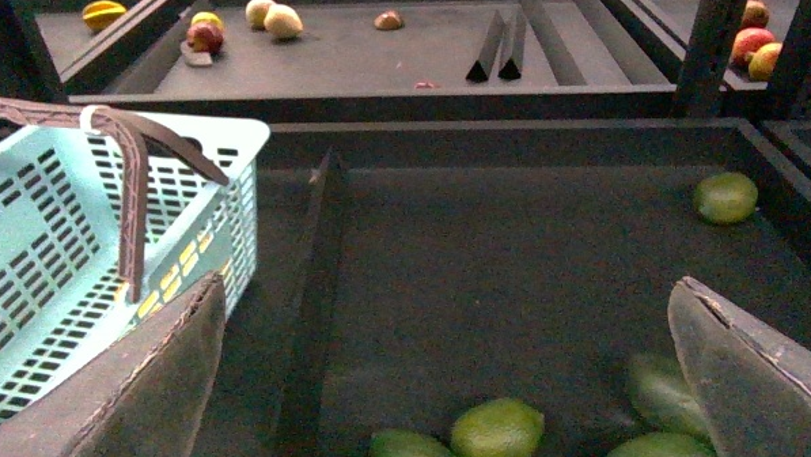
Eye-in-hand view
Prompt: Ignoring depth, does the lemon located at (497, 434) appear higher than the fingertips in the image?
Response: no

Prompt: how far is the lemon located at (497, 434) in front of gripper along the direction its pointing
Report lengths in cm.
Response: approx. 20.1 cm

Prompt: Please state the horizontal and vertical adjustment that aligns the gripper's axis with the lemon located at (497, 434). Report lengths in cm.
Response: 7.0 cm to the right, 34.0 cm down

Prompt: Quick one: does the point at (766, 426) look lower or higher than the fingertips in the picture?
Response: lower

